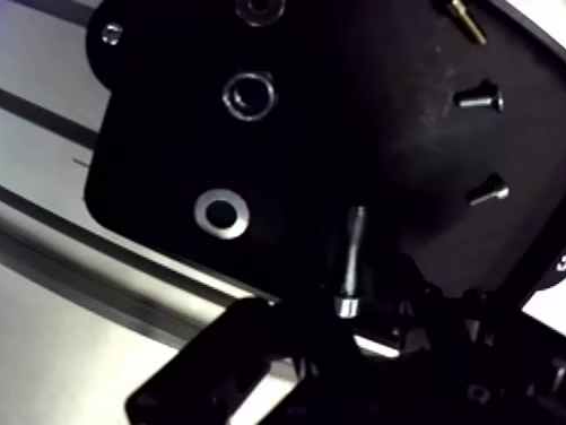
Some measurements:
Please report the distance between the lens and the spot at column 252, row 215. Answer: 18.0 cm.
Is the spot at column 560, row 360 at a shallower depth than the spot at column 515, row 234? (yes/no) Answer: Yes.
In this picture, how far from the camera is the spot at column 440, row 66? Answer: 14.9 cm.
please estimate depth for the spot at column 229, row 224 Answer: 18.2 cm.
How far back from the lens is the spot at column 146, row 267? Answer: 20.5 cm.
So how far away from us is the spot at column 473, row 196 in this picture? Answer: 17.0 cm.
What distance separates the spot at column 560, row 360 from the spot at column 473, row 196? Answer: 8.8 cm.
